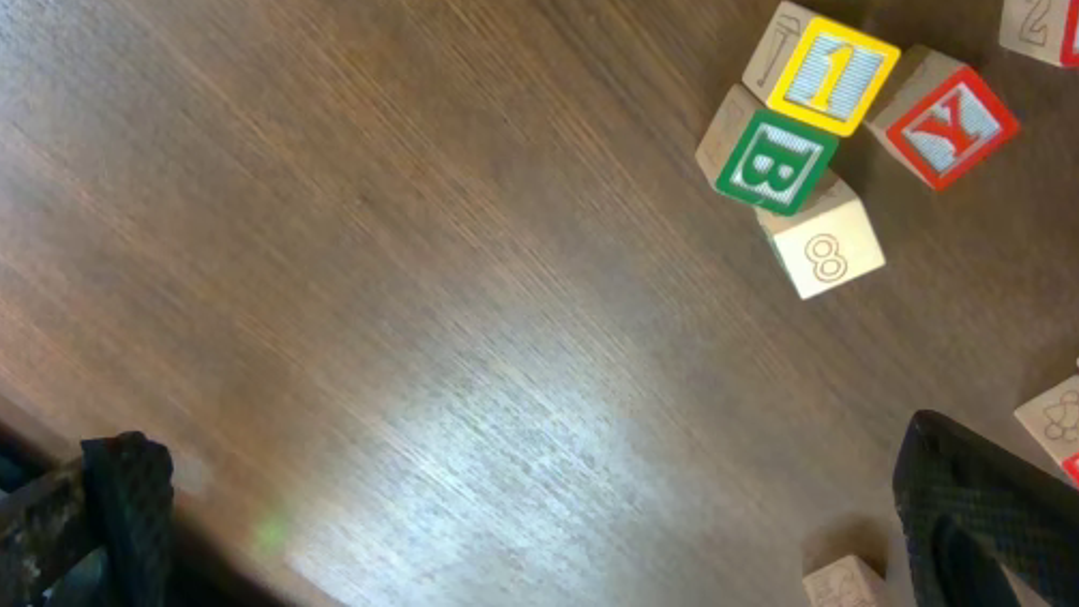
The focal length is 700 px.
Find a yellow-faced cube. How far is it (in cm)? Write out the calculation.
Position in the image: (818, 69)
Endpoints: (760, 41), (873, 98)
Size in pixels = √((873 − 760)² + (98 − 41)²) = 127 px
Physical size ≈ 3.8 cm
Depth = focal length × physical size / size in pixels = 700 × 3.8 / 127 = 20.9 cm
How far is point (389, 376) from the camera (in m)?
0.30
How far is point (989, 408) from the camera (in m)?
0.30
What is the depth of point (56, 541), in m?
0.07
